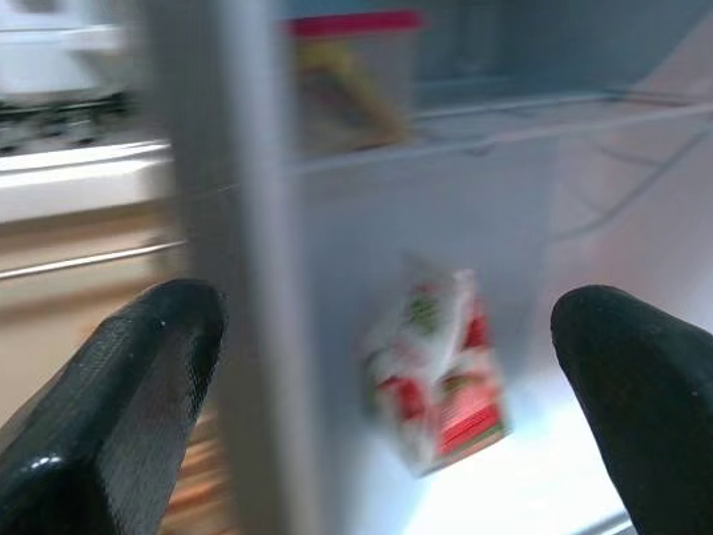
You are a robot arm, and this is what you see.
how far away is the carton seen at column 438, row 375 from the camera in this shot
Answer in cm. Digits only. 32.4
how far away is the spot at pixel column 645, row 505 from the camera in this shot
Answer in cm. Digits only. 7.8
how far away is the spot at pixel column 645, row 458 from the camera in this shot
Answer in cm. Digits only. 7.7
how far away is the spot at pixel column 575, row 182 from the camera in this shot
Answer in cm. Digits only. 44.9
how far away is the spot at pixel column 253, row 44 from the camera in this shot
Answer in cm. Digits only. 14.4
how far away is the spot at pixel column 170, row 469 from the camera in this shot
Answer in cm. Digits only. 8.0
